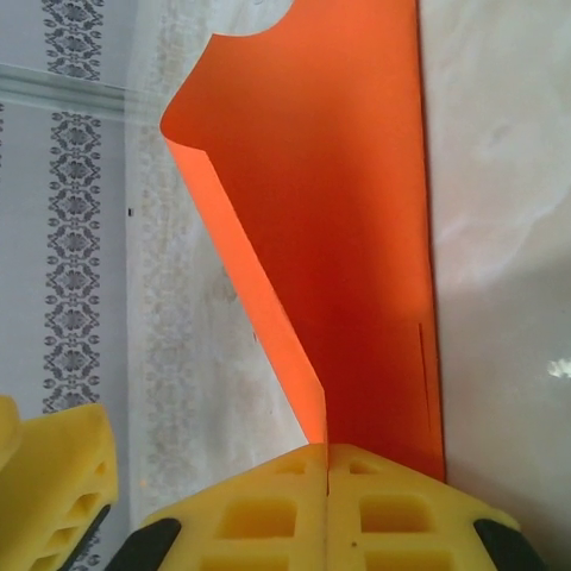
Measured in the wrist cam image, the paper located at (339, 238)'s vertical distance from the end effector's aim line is 4 cm up.
